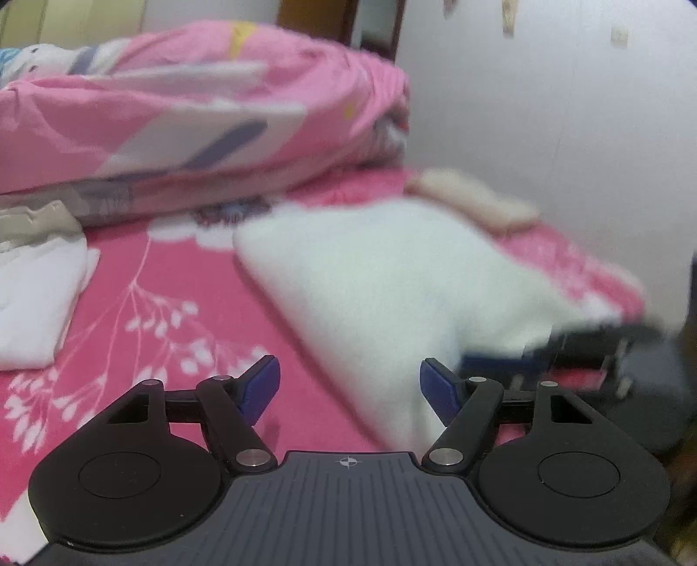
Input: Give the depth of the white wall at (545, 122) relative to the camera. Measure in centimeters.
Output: 113.8
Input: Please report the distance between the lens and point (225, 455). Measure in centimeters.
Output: 6.1
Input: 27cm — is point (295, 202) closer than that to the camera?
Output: No.
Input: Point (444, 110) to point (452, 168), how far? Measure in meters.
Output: 0.343
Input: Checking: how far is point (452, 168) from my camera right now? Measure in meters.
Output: 1.661
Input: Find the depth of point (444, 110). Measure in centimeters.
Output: 158.0
